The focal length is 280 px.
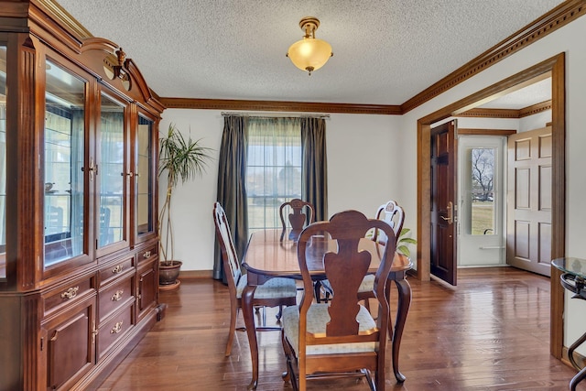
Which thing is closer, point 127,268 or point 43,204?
point 43,204

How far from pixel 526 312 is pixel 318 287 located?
2.21 metres

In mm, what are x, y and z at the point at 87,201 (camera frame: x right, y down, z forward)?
(-1265, 39, 1708)

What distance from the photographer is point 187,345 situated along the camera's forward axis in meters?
2.27

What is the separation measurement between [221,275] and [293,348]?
8.55 ft

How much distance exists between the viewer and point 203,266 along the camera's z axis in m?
4.07

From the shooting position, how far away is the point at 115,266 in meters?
2.01

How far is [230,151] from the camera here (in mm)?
3982

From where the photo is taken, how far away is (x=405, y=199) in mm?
4336

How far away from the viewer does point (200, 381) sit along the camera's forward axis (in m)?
1.84

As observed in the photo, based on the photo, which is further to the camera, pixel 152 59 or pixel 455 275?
pixel 455 275

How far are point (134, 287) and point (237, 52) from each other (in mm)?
2291

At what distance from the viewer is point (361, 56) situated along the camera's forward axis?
2.72m

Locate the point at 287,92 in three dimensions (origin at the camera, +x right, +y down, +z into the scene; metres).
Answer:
(-0.08, -1.39, 3.73)

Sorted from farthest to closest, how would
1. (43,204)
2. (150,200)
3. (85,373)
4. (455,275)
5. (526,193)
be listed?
(526,193), (455,275), (150,200), (85,373), (43,204)

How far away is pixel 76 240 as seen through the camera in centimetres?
168

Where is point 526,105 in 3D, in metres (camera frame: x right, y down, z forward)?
(3.59, -1.38, 4.28)

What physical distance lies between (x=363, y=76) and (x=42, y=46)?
2.83m

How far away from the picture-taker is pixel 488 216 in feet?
15.1

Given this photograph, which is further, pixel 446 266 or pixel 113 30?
pixel 446 266

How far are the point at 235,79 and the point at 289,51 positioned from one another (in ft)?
4.81

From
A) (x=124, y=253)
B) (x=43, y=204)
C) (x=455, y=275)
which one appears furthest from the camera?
(x=455, y=275)

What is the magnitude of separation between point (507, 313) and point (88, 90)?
4112mm
